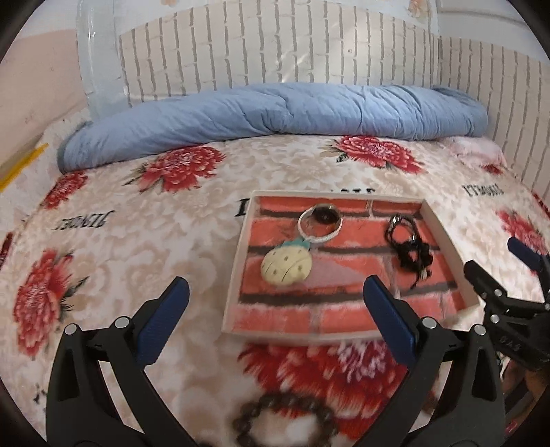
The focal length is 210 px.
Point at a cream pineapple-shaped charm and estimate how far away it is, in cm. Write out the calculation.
Pixel: (285, 263)
Edges: (260, 273), (311, 254)
Span in the image = √((311 − 260)² + (273 − 254)²) = 54 px
Actual span ≈ 6.3 cm
Depth = focal length × actual span / span in the image = 210 × 6.3 / 54 = 24.5 cm
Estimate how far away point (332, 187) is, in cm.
42.0
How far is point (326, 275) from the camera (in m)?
0.24
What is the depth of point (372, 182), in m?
0.44
